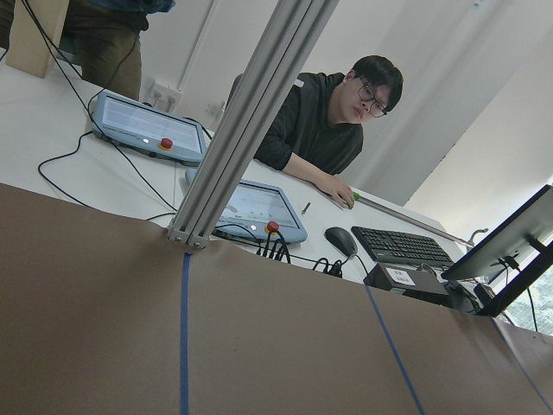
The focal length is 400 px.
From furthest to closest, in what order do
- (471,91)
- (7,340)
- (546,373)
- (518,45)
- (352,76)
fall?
(471,91) → (518,45) → (352,76) → (546,373) → (7,340)

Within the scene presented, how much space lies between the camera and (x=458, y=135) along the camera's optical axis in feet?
7.29

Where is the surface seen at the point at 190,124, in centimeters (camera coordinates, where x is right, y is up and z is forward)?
(-26.2, 25.9, 122.1)

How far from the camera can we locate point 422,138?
2.42 metres

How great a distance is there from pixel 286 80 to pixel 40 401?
454mm

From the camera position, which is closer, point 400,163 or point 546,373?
point 546,373

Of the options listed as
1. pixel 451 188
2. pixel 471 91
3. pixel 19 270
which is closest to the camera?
pixel 19 270

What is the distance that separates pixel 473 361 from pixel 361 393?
35.6 centimetres

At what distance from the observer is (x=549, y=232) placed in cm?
111.6

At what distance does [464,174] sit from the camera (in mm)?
2397

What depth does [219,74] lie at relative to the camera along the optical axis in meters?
2.45

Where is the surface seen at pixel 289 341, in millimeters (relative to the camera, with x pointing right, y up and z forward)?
(21, -203, 618)

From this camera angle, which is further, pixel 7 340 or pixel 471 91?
pixel 471 91

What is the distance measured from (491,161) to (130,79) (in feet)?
6.77

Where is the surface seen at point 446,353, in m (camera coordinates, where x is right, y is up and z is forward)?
(0.340, -0.289, 0.803)

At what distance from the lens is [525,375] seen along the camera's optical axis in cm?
88.6

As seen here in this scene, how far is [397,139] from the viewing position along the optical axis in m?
2.56

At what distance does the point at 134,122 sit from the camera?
3.485 feet

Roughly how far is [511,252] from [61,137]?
117.6 centimetres

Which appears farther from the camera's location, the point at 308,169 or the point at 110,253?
the point at 308,169

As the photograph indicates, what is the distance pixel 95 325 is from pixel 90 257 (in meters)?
0.11

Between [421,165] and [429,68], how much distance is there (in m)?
0.57

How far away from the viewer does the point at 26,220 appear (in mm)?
551
